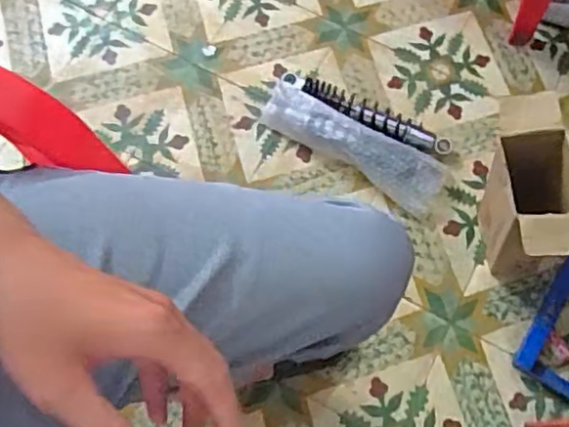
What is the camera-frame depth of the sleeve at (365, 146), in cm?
107.4
